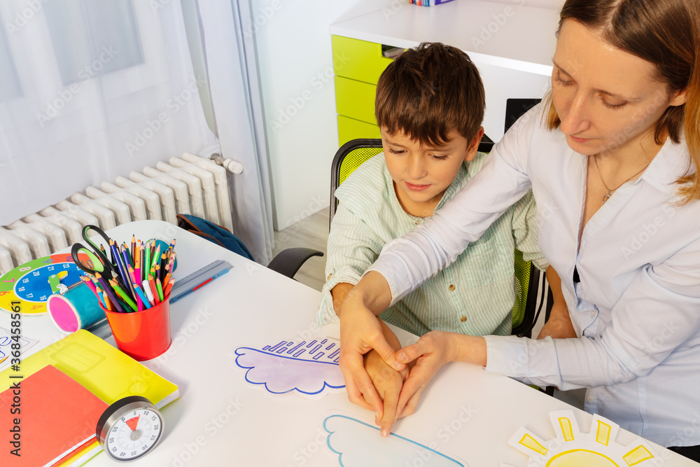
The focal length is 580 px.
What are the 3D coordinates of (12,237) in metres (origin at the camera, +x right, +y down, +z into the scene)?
(-0.94, 0.01, 1.61)

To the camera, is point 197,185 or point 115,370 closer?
point 115,370

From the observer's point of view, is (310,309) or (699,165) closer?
(699,165)

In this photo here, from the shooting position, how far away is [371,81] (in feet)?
8.07

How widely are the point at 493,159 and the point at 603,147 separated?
258 mm

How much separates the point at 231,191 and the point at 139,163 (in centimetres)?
45

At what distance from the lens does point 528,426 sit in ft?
2.60

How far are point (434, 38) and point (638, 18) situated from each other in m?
1.58

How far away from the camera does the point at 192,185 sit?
1.95m

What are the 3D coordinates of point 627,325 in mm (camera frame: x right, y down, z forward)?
(433, 144, 901)

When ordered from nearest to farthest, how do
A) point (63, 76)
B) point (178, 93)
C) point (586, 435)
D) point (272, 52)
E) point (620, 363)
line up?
point (586, 435) → point (620, 363) → point (63, 76) → point (178, 93) → point (272, 52)

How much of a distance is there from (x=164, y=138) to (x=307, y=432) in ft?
4.92

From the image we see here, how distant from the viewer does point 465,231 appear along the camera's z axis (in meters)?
1.10

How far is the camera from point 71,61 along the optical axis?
67.4 inches

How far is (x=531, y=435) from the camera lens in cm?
77

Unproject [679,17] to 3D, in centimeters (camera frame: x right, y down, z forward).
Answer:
(41, -27, 72)

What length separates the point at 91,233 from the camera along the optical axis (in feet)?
5.18

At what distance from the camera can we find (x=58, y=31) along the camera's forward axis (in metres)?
1.67

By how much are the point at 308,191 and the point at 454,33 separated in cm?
103

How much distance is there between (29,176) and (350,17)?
1.55 metres

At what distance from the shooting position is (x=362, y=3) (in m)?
2.63

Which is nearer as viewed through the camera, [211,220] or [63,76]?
[63,76]

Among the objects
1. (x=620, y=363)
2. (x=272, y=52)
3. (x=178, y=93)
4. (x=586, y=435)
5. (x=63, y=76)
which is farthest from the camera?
(x=272, y=52)
